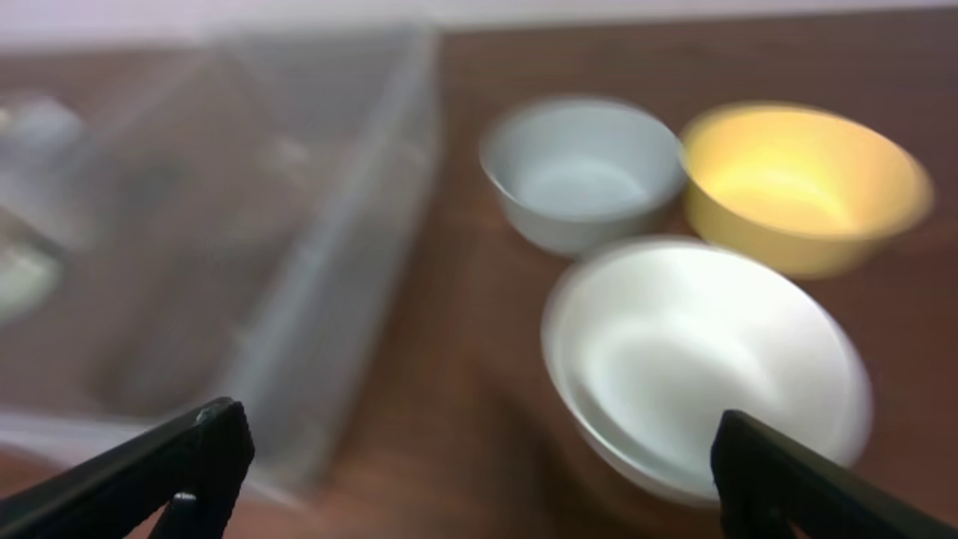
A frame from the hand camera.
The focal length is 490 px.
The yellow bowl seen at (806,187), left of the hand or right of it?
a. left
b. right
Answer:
b.
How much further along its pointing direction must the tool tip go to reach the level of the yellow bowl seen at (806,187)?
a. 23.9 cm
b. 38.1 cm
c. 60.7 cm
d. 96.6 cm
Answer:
a.
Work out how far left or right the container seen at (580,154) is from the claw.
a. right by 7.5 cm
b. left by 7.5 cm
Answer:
a.
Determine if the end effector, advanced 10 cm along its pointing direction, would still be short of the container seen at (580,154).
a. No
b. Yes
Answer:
b.
